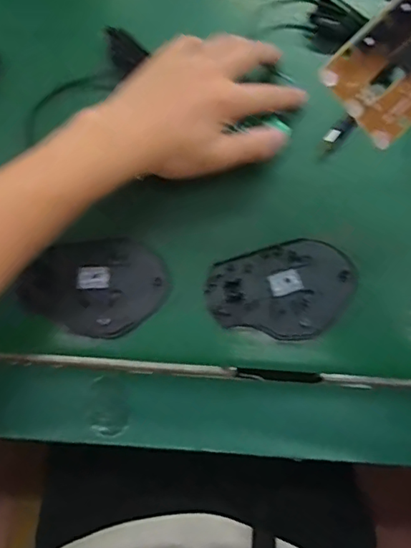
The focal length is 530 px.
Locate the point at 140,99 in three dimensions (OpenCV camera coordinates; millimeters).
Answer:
(-46, -124, 369)

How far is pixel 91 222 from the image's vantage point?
1.362 ft

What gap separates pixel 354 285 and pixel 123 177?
0.623 feet

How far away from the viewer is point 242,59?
15.79 inches

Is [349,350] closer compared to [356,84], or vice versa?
[356,84]

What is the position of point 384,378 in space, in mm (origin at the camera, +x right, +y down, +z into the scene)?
(131, 76, 387)

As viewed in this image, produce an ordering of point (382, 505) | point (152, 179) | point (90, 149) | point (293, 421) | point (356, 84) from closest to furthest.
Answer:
point (356, 84) → point (90, 149) → point (293, 421) → point (152, 179) → point (382, 505)

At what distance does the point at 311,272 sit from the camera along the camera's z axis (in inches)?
15.82

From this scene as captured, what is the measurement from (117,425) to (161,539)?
17.1cm

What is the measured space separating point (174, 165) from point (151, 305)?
4.17 inches

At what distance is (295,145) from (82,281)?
0.679 ft

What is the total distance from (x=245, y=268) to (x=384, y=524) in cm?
100.5

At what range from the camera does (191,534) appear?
0.485 meters

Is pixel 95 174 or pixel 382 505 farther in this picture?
pixel 382 505

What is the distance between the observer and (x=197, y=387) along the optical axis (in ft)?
1.272

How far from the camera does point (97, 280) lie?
1.320 feet

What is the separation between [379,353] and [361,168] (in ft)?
0.507

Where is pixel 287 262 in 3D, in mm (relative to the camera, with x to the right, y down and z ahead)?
(63, -9, 404)

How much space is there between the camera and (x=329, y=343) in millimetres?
391

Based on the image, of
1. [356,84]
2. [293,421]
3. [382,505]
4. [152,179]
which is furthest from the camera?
[382,505]

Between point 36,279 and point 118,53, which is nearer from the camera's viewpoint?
point 36,279

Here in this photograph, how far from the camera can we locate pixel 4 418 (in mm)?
385

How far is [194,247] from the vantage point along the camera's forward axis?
0.413m
